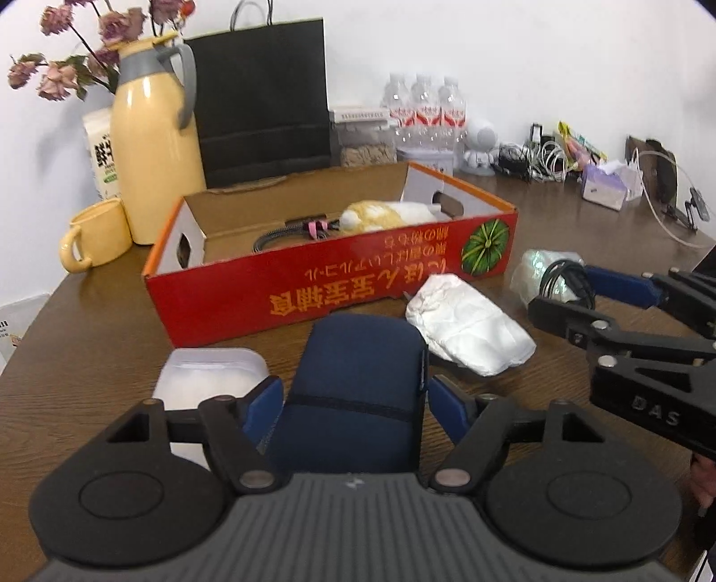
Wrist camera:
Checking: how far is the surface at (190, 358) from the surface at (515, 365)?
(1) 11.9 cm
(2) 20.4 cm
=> (2)
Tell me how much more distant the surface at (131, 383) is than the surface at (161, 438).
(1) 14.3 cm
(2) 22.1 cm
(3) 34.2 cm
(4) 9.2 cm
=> (1)
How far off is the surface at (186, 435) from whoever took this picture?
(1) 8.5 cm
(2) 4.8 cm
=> (1)
